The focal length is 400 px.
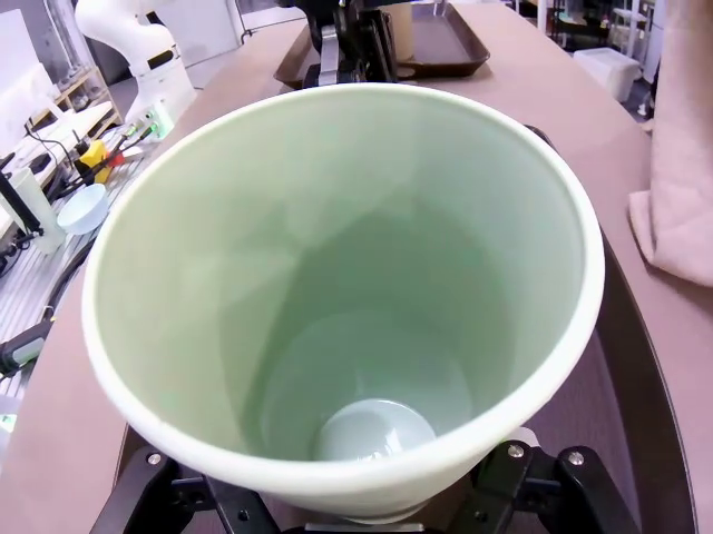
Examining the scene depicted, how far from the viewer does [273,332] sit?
145 millimetres

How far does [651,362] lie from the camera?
0.564ft

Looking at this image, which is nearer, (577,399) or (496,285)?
(496,285)

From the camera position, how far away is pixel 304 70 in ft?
1.747

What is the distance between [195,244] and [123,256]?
0.088 ft

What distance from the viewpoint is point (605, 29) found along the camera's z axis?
200.3cm

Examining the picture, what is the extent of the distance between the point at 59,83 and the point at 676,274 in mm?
3681

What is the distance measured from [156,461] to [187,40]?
15.120 feet

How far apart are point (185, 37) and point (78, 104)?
160.6cm

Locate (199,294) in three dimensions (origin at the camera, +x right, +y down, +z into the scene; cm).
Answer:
(-4.8, 0.5, 11.4)

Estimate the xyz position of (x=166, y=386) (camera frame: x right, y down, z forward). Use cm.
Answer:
(-4.6, 2.6, 8.5)

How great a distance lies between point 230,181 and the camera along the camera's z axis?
0.115m

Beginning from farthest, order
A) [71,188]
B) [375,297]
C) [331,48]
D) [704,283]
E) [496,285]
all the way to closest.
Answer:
1. [71,188]
2. [704,283]
3. [331,48]
4. [375,297]
5. [496,285]

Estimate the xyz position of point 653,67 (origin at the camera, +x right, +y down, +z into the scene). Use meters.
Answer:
(2.076, -1.494, 2.050)

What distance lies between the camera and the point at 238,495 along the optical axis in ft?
0.265

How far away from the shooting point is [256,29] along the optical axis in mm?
3589

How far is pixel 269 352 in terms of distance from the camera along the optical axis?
14.5 centimetres

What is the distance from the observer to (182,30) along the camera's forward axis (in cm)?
337.4

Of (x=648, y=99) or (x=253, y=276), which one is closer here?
(x=253, y=276)

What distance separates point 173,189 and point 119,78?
5803 mm

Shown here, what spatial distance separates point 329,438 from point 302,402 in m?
0.022

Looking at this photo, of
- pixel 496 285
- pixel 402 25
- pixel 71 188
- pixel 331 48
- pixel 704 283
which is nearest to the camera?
pixel 496 285
